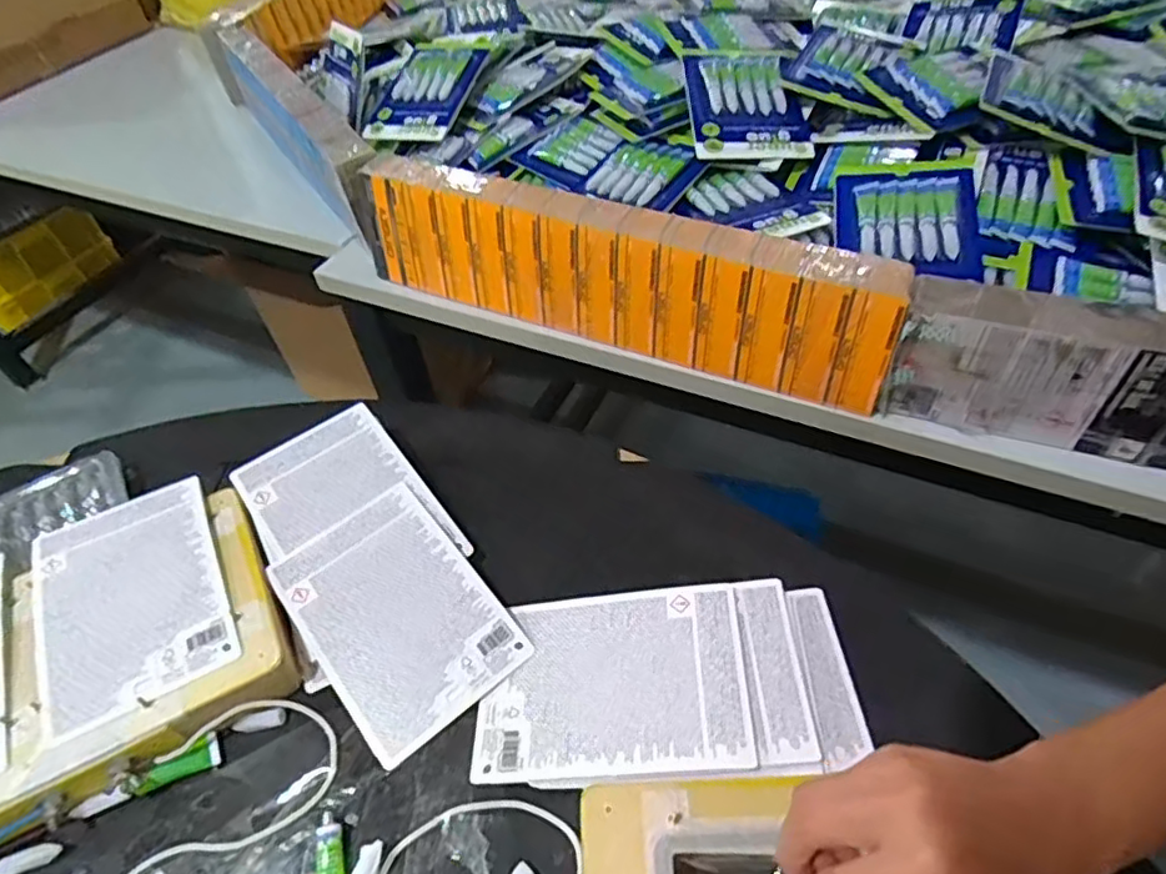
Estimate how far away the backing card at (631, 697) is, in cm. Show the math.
Opposite edges: (478, 704), (746, 682)
True size ~ 16.9 cm
Size in the image = sqrt((746 - 478)**2 + (704 - 682)**2) = 269 px
Focal length ~ 700 px
Distance from the camera = focal length * true size / size in the image = 700 * 16.9 / 269 = 44.0 cm
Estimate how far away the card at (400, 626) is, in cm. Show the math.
Opposite edges: (332, 529), (458, 718)
True size ~ 15.7 cm
Size in the image = sqrt((458 - 332)**2 + (718 - 529)**2) = 227 px
Distance from the camera = focal length * true size / size in the image = 700 * 15.7 / 227 = 48.4 cm
